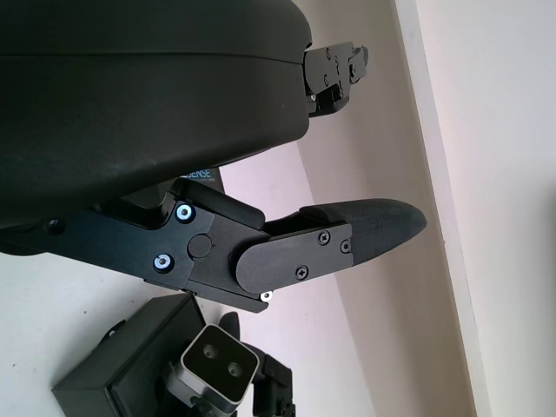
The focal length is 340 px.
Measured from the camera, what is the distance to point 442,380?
638 millimetres

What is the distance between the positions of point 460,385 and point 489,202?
0.368 meters

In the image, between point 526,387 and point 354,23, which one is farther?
point 526,387

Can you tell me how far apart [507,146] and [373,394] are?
542 mm

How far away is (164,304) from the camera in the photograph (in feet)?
0.638

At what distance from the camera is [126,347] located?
6.32 inches

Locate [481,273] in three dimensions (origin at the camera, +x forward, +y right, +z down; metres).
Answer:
(0.538, 0.325, 0.108)

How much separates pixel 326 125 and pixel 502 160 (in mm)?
248

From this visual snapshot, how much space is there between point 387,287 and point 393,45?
1.248 feet

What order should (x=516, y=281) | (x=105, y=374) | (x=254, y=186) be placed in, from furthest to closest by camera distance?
1. (x=516, y=281)
2. (x=254, y=186)
3. (x=105, y=374)

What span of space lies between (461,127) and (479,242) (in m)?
0.184

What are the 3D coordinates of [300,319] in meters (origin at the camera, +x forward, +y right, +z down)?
(0.456, 0.030, 0.153)

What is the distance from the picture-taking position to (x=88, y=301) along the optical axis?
171 millimetres

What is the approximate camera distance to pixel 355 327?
2.094ft

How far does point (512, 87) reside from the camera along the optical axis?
431 millimetres

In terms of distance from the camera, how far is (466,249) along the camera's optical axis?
20.83 inches

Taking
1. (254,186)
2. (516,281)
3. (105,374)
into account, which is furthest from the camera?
(516,281)

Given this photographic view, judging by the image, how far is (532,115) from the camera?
1.437ft

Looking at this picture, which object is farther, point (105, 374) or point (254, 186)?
point (254, 186)

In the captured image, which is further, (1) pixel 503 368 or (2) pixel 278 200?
(1) pixel 503 368

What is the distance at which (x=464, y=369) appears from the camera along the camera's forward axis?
2.007ft

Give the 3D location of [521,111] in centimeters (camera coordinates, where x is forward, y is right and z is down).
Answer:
(43.9, 31.8, -12.2)

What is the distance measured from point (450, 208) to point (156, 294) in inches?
16.89
